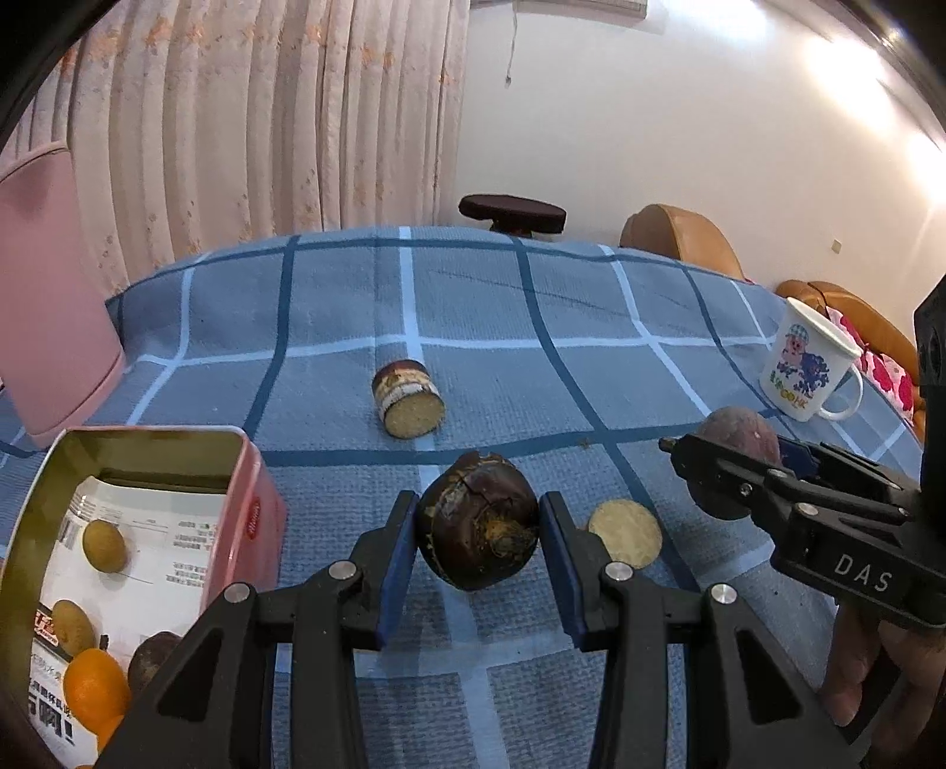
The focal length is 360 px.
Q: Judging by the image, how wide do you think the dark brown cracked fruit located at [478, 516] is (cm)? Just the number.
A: 4.1
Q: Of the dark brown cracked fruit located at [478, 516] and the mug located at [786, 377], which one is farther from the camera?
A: mug
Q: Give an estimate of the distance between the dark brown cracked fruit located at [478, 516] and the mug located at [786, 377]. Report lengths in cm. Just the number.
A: 33.3
